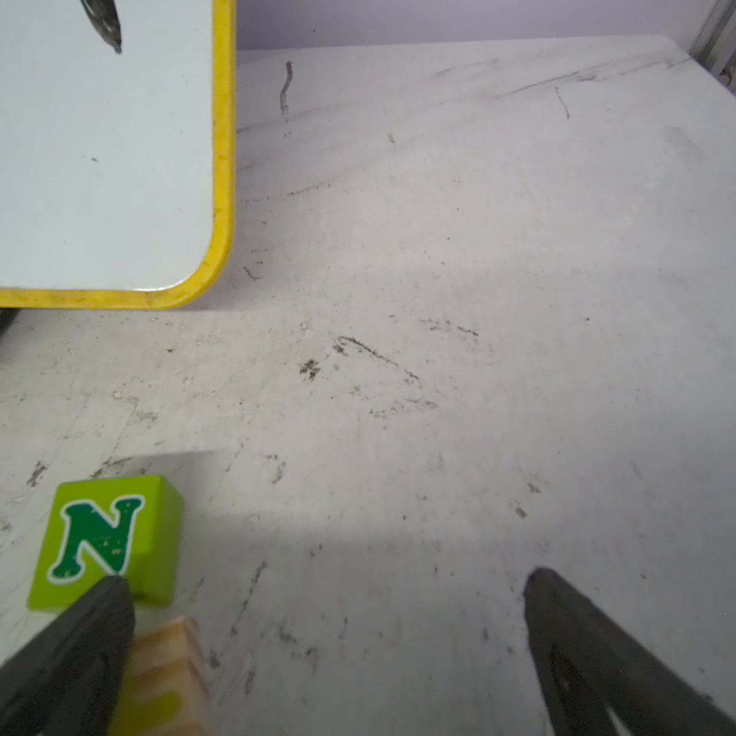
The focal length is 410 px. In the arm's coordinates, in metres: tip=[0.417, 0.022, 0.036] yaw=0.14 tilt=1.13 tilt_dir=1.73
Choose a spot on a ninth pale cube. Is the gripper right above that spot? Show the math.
Ninth pale cube: pixel (167, 675)
Spot straight below the gripper: (327, 611)
Offset right in the image: about -0.034 m
Offset up in the image: about -0.014 m
Image right, in the arm's axes = (cos(yaw), sin(yaw)) = (cos(0.14), sin(0.14)) = (0.990, 0.140)
Image up, in the arm's axes = (-sin(yaw), cos(yaw)) = (-0.140, 0.990)
Move = offset right * image right + offset up * image up = -0.034 * (0.990, 0.140) + (-0.014) * (-0.140, 0.990) = (-0.032, -0.019) m
Target = tip + move = (0.417, 0.022) + (-0.032, -0.019) = (0.385, 0.003) m
Distance to move = sqrt((-0.032)^2 + (-0.019)^2) = 0.037 m
Lined up (within 0.02 m)? 0.037 >= 0.02, so no
